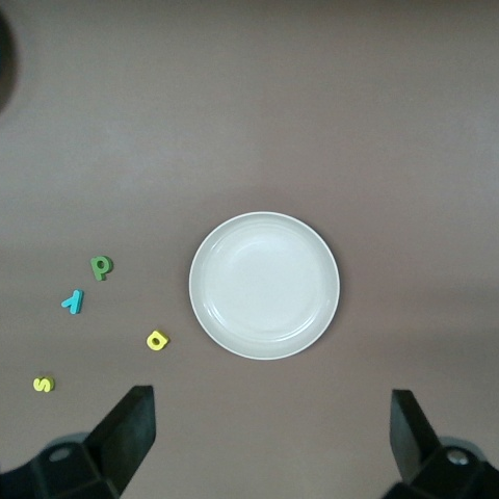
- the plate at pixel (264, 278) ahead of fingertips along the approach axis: 38.4cm
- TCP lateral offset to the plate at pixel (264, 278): Left: 3.8cm
